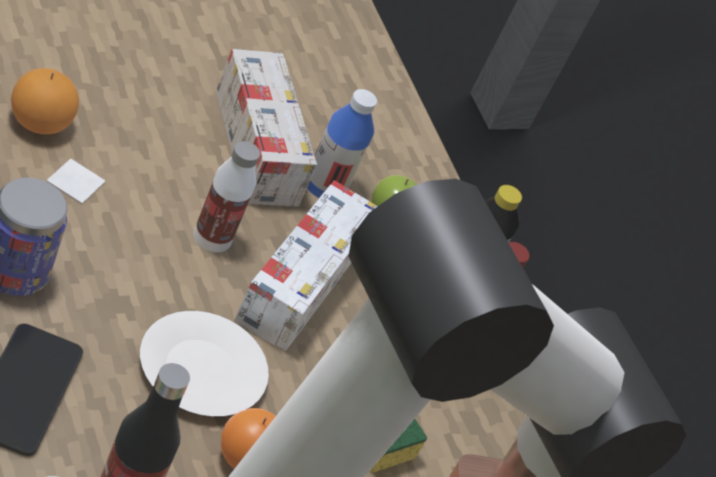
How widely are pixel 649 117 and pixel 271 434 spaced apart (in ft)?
9.047

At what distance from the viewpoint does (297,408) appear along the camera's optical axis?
1263mm

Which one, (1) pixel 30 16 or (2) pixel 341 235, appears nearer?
(2) pixel 341 235

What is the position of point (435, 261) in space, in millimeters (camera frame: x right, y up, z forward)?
(51, -16, 1153)

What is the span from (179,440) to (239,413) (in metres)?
0.170

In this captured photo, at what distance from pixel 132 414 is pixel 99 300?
0.315 meters

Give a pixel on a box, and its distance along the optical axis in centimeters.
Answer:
(303, 267), 198.8 centimeters

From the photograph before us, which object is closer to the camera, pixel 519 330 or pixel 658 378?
pixel 519 330

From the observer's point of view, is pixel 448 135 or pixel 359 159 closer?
pixel 359 159

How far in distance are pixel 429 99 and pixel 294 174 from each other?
5.321 ft

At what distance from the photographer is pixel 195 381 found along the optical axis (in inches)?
75.21

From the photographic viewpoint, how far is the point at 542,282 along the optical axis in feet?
11.244

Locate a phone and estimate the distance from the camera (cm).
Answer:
(33, 384), 183.0 cm

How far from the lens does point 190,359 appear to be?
75.94 inches

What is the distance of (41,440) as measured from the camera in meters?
1.788

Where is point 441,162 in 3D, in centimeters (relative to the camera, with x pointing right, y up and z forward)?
(11.2, 10.2, 230.5)

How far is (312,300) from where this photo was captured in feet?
6.423

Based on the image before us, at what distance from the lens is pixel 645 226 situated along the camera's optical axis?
3.648 metres

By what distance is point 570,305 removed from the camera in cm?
340.7
